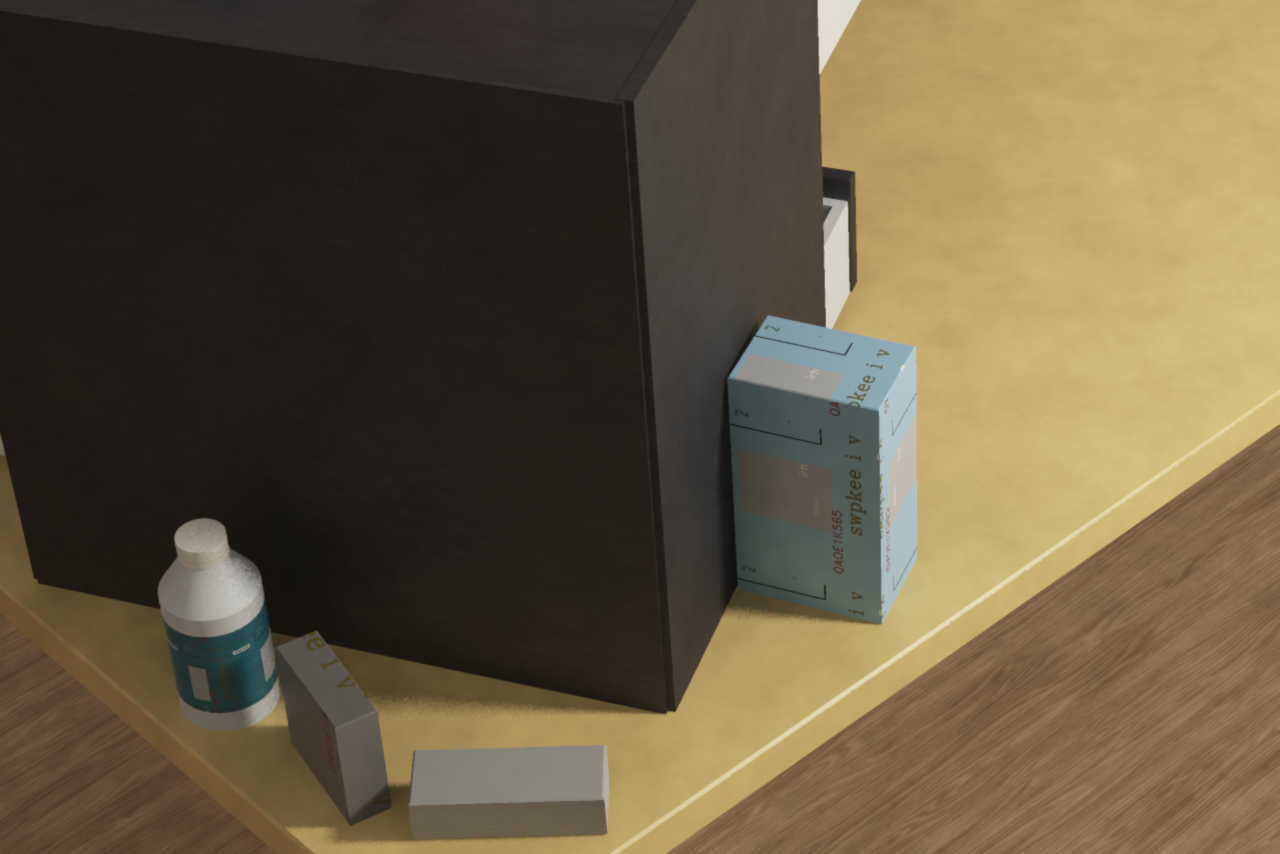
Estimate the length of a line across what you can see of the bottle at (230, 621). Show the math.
Actual size ~ 6.0 cm
Endpoints: (166, 633), (267, 615)
Size in pixels = sqrt((267 - 166)**2 + (633 - 615)**2) = 103 px
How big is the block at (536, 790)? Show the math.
Actual size ~ 11.4 cm
Endpoints: (409, 794), (608, 789)
Size in pixels = sqrt((608 - 409)**2 + (794 - 789)**2) = 199 px
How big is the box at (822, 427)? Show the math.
Actual size ~ 18.0 cm
Endpoints: (822, 327), (822, 609)
Size in pixels = 609 - 327 = 282 px
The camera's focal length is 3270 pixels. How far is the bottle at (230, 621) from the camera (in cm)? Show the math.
Distance from the camera = focal length * actual size / size in pixels = 3270 * 6.0 / 103 = 190.5 cm
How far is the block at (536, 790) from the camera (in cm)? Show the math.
Distance from the camera = focal length * actual size / size in pixels = 3270 * 11.4 / 199 = 187.3 cm
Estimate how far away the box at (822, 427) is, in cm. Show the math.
Distance from the camera = focal length * actual size / size in pixels = 3270 * 18.0 / 282 = 208.7 cm
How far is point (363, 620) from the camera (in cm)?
198.5
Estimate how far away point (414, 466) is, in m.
1.89
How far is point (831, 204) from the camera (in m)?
2.19
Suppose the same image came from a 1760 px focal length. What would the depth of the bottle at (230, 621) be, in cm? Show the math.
Distance from the camera = focal length * actual size / size in pixels = 1760 * 6.0 / 103 = 102.5 cm
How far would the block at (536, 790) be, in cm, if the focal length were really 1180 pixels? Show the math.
Distance from the camera = focal length * actual size / size in pixels = 1180 * 11.4 / 199 = 67.6 cm
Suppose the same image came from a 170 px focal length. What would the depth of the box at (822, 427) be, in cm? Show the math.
Distance from the camera = focal length * actual size / size in pixels = 170 * 18.0 / 282 = 10.9 cm
